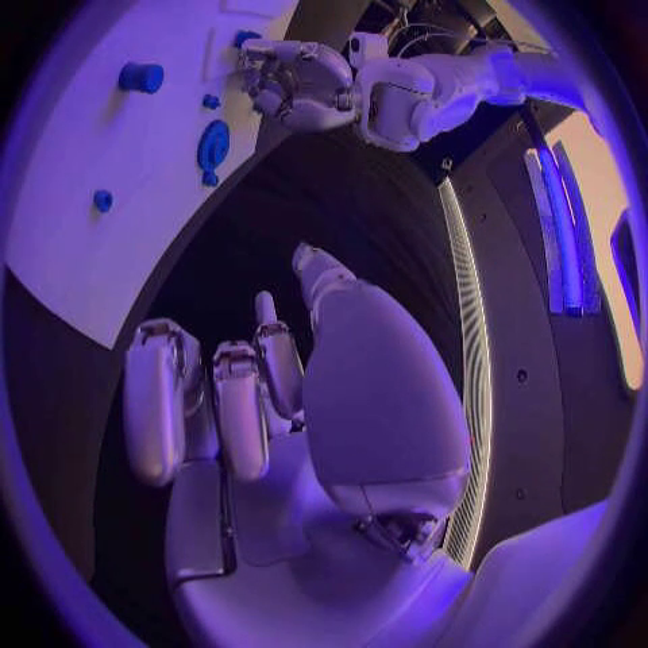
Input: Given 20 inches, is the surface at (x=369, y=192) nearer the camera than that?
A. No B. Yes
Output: A
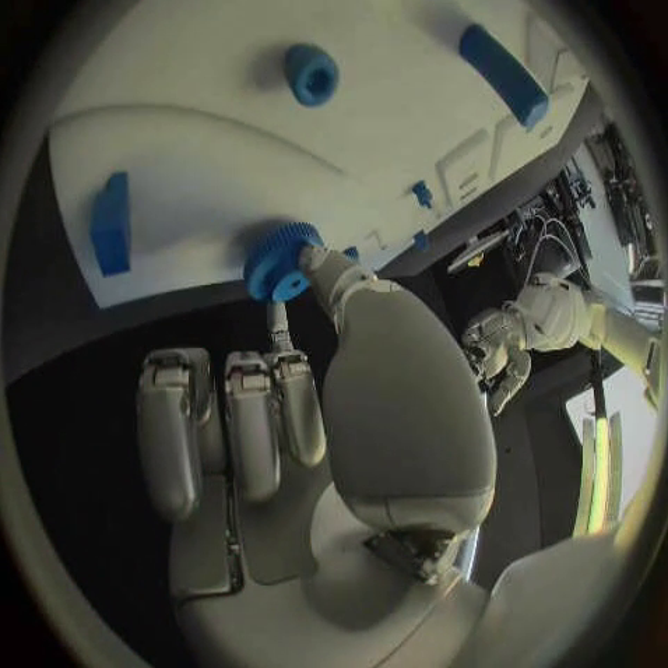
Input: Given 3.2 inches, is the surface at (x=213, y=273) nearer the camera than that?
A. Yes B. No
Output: B
